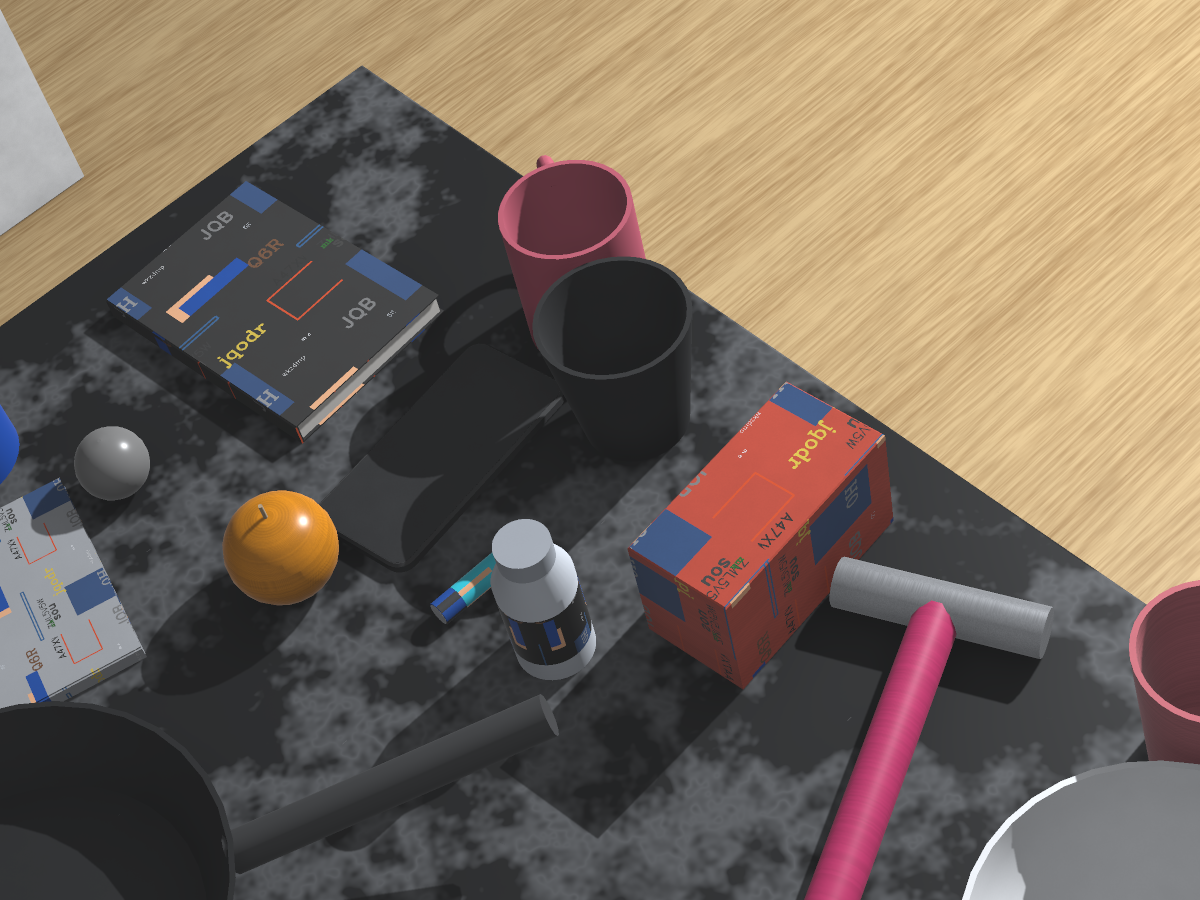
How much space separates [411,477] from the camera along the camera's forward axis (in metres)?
1.198

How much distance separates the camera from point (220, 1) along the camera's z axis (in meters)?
2.902

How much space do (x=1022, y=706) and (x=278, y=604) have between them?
0.398 metres

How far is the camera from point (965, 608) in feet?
3.493

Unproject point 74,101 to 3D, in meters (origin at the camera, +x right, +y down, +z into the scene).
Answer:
(-0.700, -0.464, 2.824)

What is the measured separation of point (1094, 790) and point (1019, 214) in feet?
5.046

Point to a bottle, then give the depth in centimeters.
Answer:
(541, 601), 105.6 centimeters

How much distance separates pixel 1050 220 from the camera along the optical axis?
7.903 feet

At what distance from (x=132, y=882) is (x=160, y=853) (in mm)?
20

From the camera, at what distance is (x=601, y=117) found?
8.647 feet

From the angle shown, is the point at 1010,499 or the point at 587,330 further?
the point at 1010,499

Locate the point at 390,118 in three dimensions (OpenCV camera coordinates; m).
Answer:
(-0.138, -0.218, 1.397)

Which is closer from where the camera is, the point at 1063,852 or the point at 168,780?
the point at 1063,852

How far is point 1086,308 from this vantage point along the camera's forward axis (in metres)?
2.322

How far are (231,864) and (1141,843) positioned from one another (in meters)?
0.430

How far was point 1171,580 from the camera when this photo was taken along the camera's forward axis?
2.095 m

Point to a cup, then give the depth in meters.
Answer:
[617, 337], 1.200 meters

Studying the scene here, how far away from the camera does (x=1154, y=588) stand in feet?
6.867

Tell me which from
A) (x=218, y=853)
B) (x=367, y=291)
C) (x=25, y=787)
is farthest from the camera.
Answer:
(x=367, y=291)
